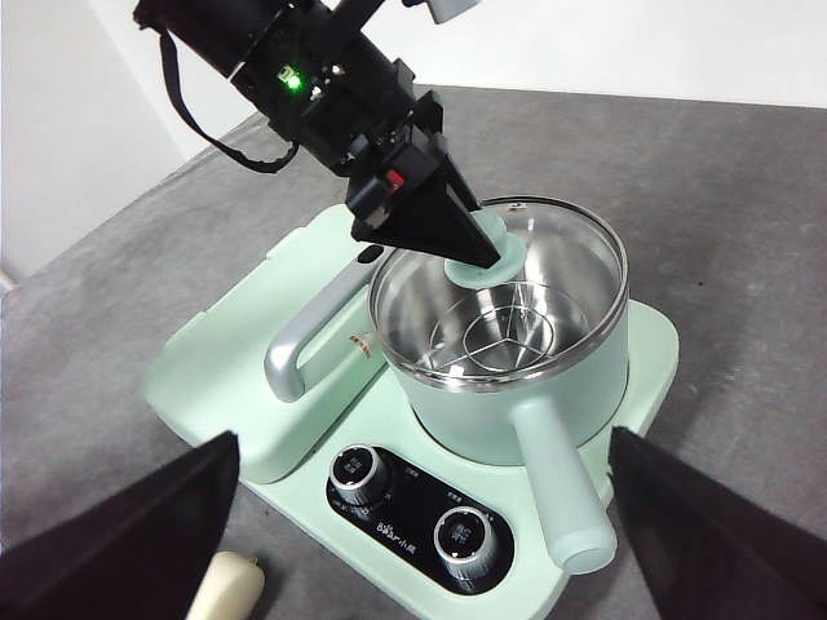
jaw alignment to the smooth bun at (x=230, y=588): Left: 13 cm / down: 24 cm.
jaw tips to the smooth bun at (x=230, y=588) forward along the gripper's pointing direction: 18 cm.
